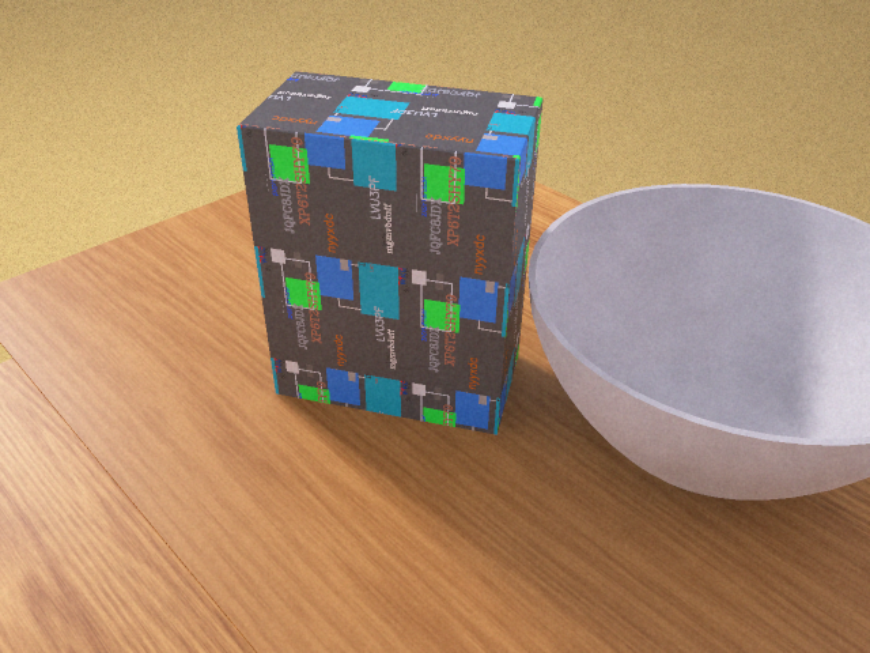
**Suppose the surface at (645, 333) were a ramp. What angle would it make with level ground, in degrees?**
~50°

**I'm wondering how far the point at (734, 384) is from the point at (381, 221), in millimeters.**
~271 millimeters

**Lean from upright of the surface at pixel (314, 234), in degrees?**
~0°

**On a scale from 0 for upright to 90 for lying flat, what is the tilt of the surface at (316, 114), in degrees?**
~90°

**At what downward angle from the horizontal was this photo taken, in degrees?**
~38°

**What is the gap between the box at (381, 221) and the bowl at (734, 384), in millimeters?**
~6 millimeters

